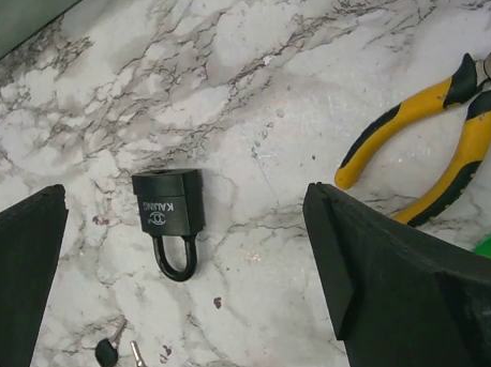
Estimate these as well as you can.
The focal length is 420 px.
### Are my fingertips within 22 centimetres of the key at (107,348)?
No.

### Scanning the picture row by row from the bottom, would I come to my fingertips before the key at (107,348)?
No.

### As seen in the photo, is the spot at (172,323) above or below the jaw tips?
Below.

